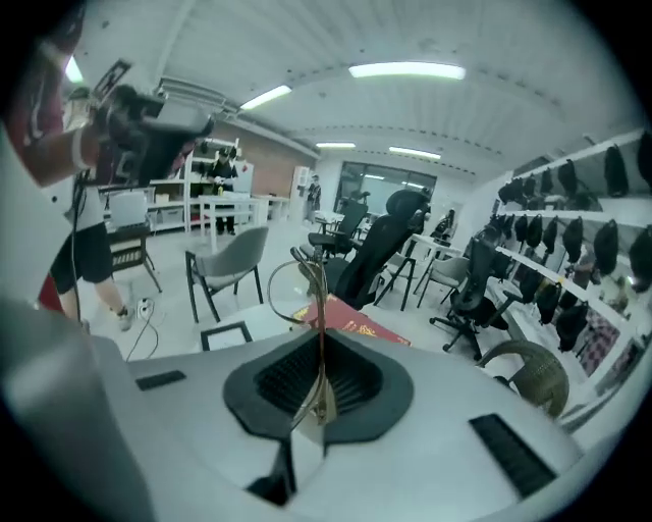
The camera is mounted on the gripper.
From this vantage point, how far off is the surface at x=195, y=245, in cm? Estimated at 210.2 cm.
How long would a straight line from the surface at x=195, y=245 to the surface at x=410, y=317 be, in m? It comes to 3.289 m.
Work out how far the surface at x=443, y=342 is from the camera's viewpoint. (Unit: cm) It's about 119.7 cm away.
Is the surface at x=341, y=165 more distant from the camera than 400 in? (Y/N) N
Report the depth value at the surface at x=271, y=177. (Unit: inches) I'd say 177.2 in.
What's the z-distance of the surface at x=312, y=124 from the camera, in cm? About 343.8 cm from the camera.
